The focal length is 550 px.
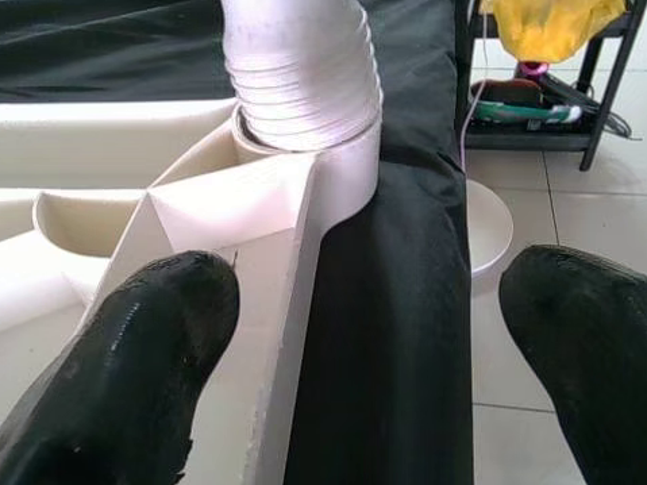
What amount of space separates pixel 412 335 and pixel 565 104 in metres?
1.12

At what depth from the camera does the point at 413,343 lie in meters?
0.19

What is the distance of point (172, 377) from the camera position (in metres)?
0.07

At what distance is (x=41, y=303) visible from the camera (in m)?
0.20

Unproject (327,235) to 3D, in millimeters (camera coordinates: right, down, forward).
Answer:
(2, -3, 234)

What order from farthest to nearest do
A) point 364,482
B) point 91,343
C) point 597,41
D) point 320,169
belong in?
point 597,41
point 320,169
point 364,482
point 91,343

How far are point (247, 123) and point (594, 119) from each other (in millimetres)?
1103

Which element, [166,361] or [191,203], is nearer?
[166,361]

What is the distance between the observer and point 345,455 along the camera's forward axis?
0.538 feet

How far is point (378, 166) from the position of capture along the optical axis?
0.26m

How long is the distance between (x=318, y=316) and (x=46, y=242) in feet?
0.33

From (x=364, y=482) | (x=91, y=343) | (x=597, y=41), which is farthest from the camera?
(x=597, y=41)

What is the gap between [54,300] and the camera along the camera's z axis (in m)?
0.20

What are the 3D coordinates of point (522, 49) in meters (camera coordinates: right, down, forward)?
(0.355, -0.345, 0.977)

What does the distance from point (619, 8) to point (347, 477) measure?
1000mm

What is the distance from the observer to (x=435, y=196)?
240 mm

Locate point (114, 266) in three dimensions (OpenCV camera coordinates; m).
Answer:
(-0.070, 0.008, 0.183)

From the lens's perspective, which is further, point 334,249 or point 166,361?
point 334,249

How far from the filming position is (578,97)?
1122 mm

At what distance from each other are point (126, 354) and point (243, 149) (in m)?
0.17

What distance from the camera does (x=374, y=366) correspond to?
18.5 centimetres

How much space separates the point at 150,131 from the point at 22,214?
2.91 inches

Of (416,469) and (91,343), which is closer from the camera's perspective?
(91,343)
